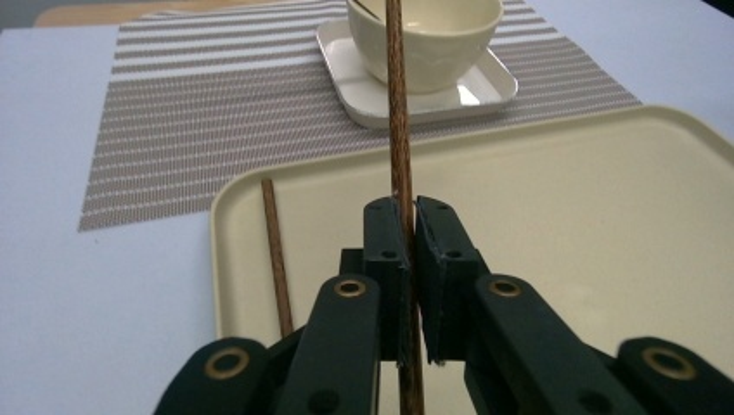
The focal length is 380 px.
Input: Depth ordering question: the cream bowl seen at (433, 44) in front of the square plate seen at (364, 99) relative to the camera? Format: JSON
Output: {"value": true}
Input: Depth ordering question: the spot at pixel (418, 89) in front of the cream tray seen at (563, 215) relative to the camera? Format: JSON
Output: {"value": false}
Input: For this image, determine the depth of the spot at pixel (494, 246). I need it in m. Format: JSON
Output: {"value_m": 0.227}
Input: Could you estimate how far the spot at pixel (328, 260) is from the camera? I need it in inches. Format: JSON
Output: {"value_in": 8.4}
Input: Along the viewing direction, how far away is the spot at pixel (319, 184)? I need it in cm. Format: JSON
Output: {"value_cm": 24.7}
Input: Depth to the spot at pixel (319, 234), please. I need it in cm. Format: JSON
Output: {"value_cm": 22.3}
